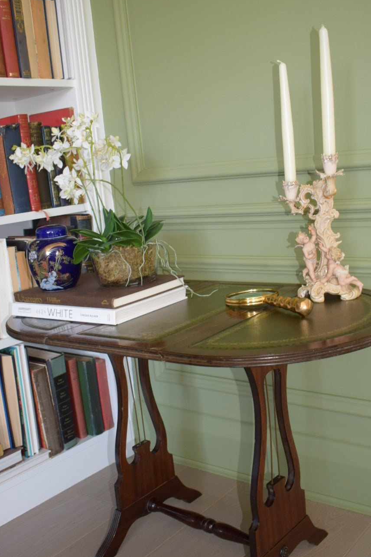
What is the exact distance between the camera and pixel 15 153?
5.31ft

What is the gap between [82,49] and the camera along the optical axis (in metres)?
2.06

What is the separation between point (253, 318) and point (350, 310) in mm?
216

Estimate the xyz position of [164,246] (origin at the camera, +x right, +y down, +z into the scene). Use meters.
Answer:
(-0.07, -0.11, 2.13)

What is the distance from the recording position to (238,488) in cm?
197

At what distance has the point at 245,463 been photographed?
2.00m

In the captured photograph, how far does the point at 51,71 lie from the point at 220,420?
131cm

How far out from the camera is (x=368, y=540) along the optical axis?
5.36 ft

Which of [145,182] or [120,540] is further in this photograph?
[145,182]

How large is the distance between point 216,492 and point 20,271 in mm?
951

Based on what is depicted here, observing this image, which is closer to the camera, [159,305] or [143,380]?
[159,305]

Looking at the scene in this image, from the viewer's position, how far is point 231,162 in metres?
1.82

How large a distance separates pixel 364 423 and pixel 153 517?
0.71 m

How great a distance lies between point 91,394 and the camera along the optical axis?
7.10ft

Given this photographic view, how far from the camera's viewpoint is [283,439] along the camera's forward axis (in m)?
1.57

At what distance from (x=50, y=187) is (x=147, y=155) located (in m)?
0.34

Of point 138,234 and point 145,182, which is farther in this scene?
point 145,182

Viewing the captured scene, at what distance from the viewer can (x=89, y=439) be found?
7.15 ft

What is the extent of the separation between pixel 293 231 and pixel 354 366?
42 centimetres

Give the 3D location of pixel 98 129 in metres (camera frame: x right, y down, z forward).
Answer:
(-0.30, -0.52, 2.10)

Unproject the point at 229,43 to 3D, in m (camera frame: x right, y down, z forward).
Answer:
(0.13, -0.68, 1.75)
